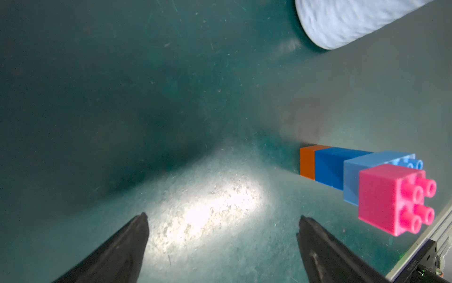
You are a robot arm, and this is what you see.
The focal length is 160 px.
Estimate how far the orange brick at x=306, y=151 sits to the left or right of the gripper tips. Report lengths in m.
Answer:
From here, 0.091 m to the right.
how far left or right do the fingers have to go to be in line with the pink brick at x=394, y=188
Report lengths in m.
Answer:
Best guess: 0.094 m to the right.
From the fingertips, how far forward (along the gripper axis) is the orange brick at x=306, y=151? Report lengths in m.
Answer:
I'd say 0.086 m.
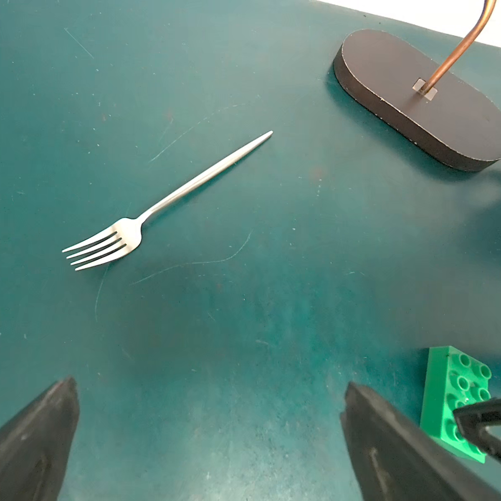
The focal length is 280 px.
Estimate how far the long green brick sits to the left or right of the gripper tips. Report lengths in m.
Answer:
From here, 0.180 m to the right.
From the fingertips, how far forward (along the gripper axis) is the long green brick? Report lengths in m.
Answer:
I'd say 0.078 m.
